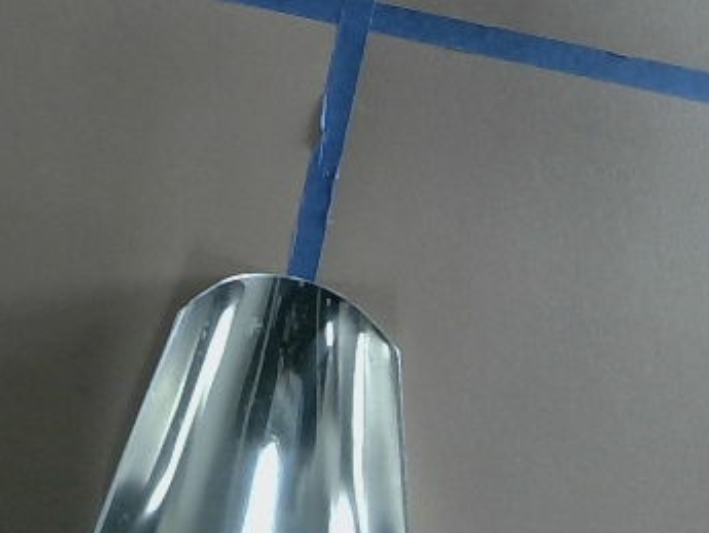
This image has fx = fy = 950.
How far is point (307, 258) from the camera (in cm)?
31.2
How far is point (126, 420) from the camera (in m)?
0.311
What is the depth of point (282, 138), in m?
0.311
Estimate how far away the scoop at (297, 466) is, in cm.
29.8
